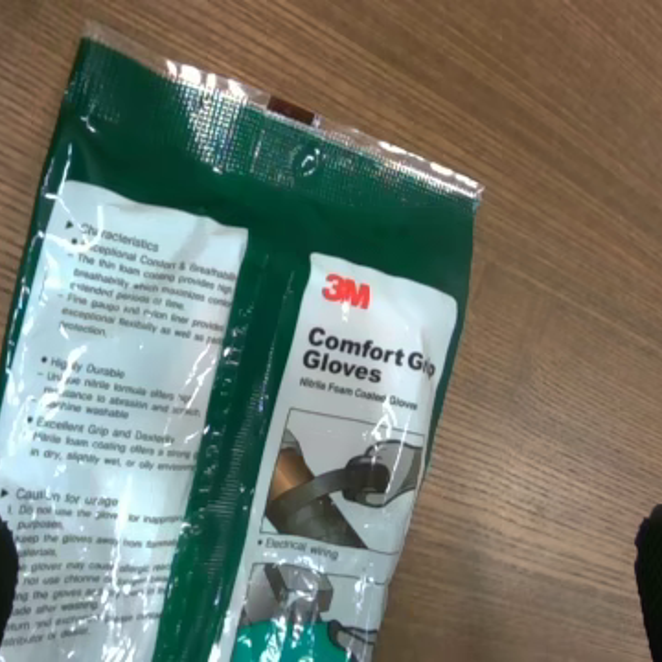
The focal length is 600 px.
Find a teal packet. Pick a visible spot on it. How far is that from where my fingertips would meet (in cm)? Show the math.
Where the fingertips would meet: at (321, 543), depth ≈ 9.5 cm
Teal packet: at (241, 285), depth ≈ 17.2 cm
Ahead = object depth - fingertip depth = 17.2 - 9.5 = 7.7 cm
Right of the fingertips ≈ -2.4 cm
Down from the fingertips ≈ -4.7 cm
Straight-line distance = sqrt(ahead^2 + right^2 + down^2) = sqrt(7.7^2 + (-2.4)^2 + (-4.7)^2) = 9.3 cm
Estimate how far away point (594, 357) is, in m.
0.25
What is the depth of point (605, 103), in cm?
25.3
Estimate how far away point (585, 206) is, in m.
0.25
